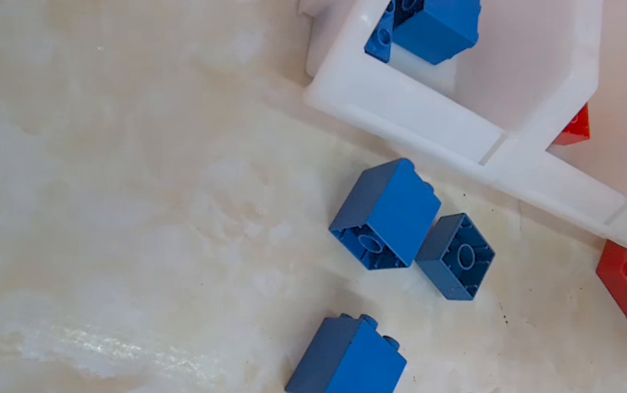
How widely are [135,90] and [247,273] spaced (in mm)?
83

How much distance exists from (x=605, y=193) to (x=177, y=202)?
0.251 meters

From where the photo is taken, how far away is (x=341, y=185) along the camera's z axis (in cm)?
26.0

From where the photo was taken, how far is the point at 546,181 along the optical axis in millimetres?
285

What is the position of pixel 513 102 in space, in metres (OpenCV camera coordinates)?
(0.104, -0.045, 0.267)

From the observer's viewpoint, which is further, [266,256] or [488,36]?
[488,36]

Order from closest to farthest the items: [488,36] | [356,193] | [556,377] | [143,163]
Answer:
1. [143,163]
2. [356,193]
3. [488,36]
4. [556,377]

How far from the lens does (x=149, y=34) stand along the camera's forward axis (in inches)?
8.71

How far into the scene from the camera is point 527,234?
1.085ft

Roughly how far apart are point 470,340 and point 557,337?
8.5cm

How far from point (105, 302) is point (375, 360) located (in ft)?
0.364

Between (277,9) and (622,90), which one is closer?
(277,9)

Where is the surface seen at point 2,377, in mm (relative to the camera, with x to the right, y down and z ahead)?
(-105, 58, 176)

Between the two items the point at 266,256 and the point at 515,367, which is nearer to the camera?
the point at 266,256

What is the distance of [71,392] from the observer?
0.185 m

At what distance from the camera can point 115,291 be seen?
0.650ft

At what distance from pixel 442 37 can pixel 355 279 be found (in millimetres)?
127

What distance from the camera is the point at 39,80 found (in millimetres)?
197

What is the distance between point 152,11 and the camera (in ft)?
0.734

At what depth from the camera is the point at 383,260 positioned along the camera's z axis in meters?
0.251

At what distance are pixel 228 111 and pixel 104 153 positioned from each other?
0.181 feet

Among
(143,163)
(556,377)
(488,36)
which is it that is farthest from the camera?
(556,377)

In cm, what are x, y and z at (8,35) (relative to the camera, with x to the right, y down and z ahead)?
(-10.8, -5.2, 19.5)
